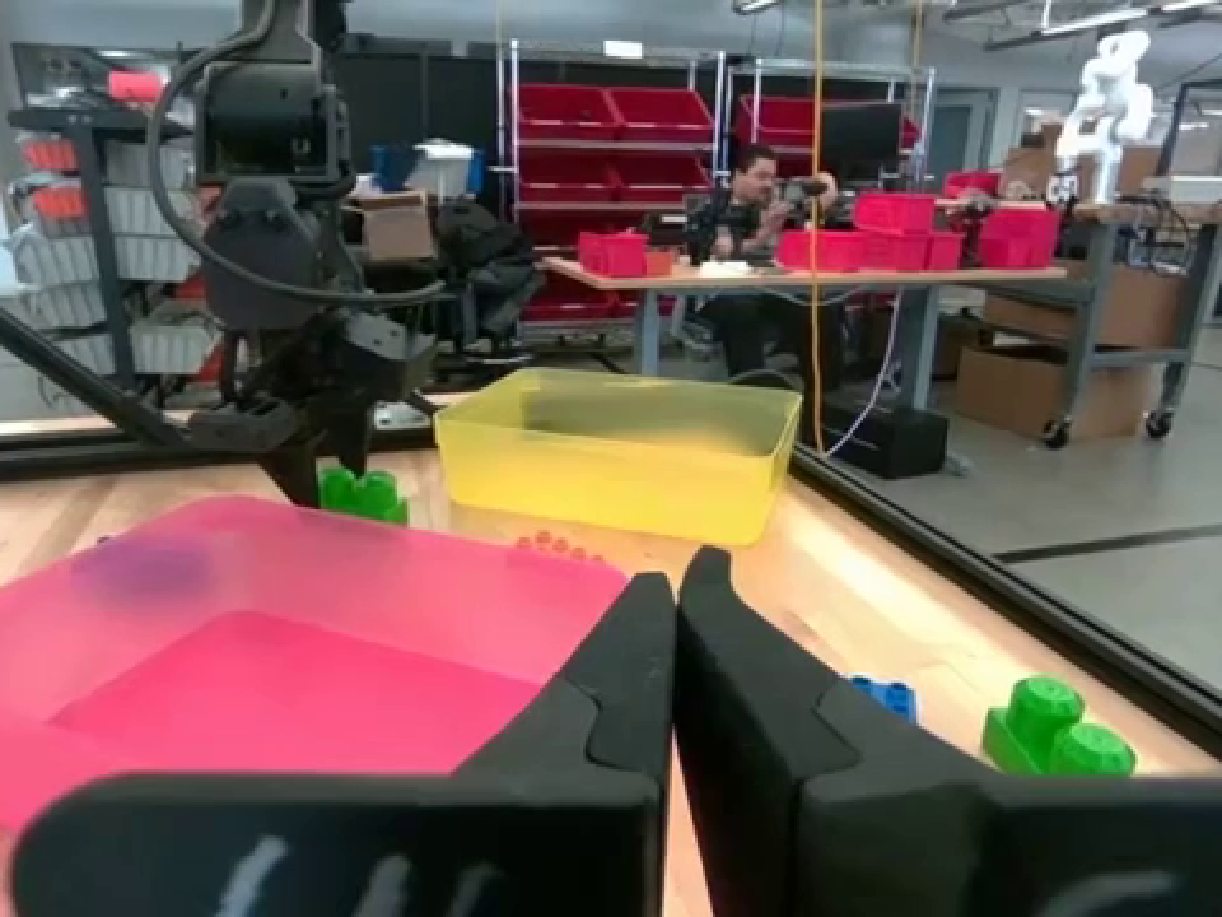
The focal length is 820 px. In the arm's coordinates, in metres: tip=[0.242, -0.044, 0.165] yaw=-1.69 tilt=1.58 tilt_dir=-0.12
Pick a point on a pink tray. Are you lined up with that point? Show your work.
Pink tray: pixel (260, 638)
Where the gripper would land, going straight down: below the image
Gap right in the image ~ -0.182 m
Gap up in the image ~ 0.287 m
Image right, in the arm's axes = (cos(yaw), sin(yaw)) = (cos(-1.69), sin(-1.69)) = (-0.119, -0.993)
Image up, in the arm's axes = (-sin(yaw), cos(yaw)) = (0.993, -0.119)
Move = gap right * image right + gap up * image up = -0.182 * (-0.119, -0.993) + 0.287 * (0.993, -0.119) = (0.307, 0.147) m
New position = tip + move = (0.242, -0.044) + (0.307, 0.147) = (0.549, 0.103) m
Length of the move = sqrt(0.307**2 + 0.147**2) = 0.340 m
Lined up (within 0.02 m)? 0.340 >= 0.02, so no
